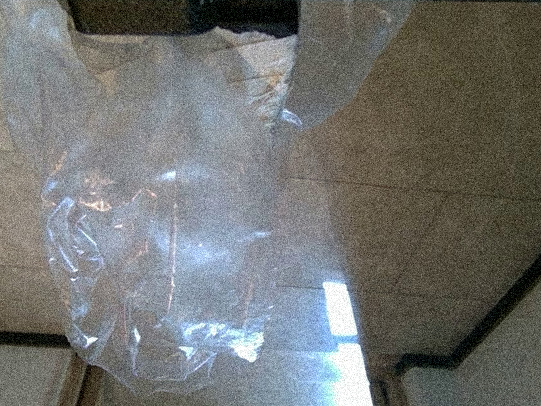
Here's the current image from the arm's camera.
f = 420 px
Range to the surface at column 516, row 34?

78.9 centimeters

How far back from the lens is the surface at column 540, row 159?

98.6 centimeters

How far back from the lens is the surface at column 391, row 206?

106.1 centimeters

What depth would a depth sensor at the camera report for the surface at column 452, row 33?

77.9 centimeters

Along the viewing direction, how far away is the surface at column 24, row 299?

126.0 centimeters

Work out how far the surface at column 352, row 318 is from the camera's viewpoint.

139.6 centimeters

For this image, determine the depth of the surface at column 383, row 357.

158.5 centimeters

